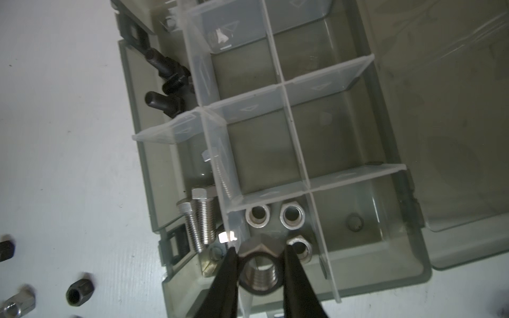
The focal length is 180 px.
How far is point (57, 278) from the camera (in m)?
0.207
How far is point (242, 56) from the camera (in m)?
0.189
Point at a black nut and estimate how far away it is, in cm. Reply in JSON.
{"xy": [80, 290], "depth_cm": 19.1}
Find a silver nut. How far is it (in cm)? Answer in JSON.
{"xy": [292, 216], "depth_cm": 17.4}
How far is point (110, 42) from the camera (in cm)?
21.1
